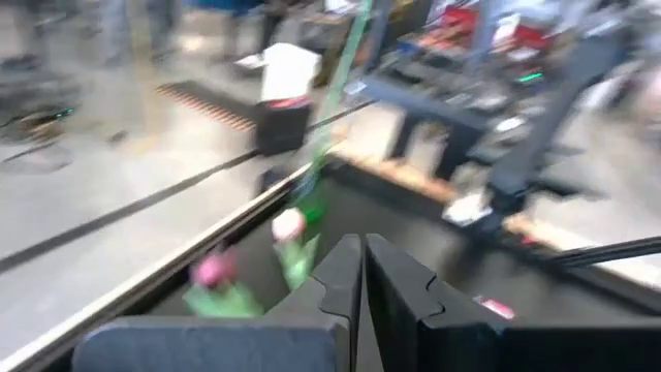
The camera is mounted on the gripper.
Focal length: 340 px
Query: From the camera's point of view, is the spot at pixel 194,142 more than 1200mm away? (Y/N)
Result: Y
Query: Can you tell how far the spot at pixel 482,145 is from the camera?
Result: 98.8cm
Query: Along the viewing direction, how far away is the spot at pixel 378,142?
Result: 322.5cm
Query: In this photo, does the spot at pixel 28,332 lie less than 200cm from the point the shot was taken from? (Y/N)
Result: Y
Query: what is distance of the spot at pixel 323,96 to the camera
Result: 407.4cm
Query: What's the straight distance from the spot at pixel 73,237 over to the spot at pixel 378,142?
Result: 245.7cm
